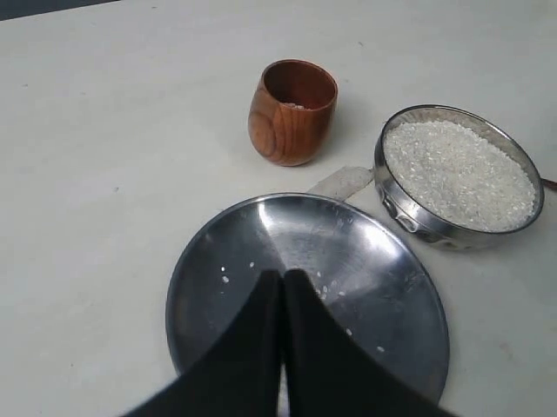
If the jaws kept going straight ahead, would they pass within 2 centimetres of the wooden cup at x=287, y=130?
Yes.

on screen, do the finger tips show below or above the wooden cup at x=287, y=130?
Below.

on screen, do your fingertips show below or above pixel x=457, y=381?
Above.

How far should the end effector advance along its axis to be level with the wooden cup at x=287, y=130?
25 centimetres.

